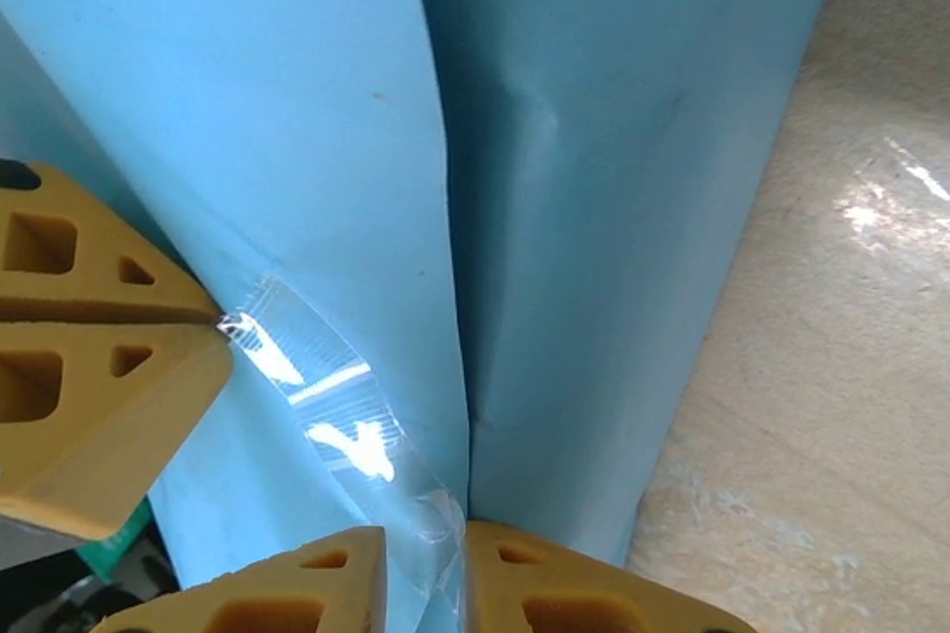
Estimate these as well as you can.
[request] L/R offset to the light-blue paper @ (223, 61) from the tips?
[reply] 1.8 centimetres left
